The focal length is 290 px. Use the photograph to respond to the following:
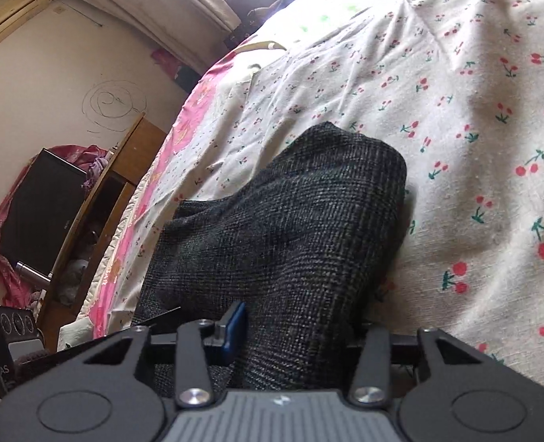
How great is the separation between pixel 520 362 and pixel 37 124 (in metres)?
2.099

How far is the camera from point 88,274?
40.22 inches

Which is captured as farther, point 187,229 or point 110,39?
point 110,39

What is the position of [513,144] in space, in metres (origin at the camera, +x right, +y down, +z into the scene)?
(0.116, -0.040, 0.105)

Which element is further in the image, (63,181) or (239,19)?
(239,19)

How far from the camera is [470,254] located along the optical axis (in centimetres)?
10.0

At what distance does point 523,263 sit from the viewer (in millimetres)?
79

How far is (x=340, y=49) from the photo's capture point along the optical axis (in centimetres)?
29.8

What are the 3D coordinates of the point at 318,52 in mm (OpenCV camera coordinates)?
(56, -211, 324)

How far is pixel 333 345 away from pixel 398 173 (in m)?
0.079

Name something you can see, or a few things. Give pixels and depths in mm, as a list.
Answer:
- black monitor [38, 210]: 1185 mm
- wooden cabinet [98, 210]: 1195 mm

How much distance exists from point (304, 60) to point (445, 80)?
0.716 ft

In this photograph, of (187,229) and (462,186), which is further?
(187,229)

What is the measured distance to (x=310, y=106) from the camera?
288 mm

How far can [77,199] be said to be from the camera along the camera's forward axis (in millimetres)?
1341

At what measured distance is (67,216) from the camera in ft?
4.208

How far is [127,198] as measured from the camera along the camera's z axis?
3.972 ft

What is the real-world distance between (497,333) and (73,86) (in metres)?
2.272
